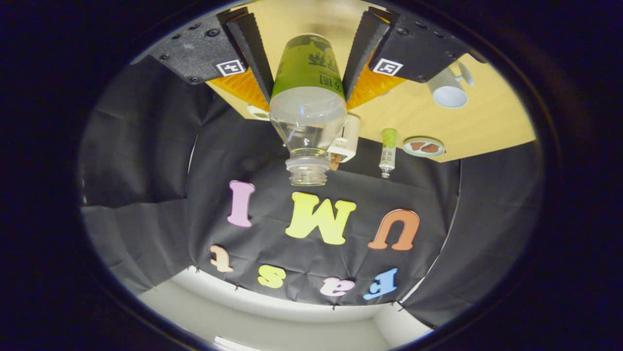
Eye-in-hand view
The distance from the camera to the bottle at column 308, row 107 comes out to 10 cm.
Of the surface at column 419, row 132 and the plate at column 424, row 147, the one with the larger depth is the plate at column 424, row 147.
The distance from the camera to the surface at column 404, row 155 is 74 cm.
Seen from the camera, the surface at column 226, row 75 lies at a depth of 7 cm.
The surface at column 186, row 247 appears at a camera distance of 74 cm.
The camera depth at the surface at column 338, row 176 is 78 cm.
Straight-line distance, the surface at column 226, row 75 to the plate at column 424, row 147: 77 cm.
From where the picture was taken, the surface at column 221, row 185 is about 82 cm away.
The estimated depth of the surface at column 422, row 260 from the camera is 70 cm.
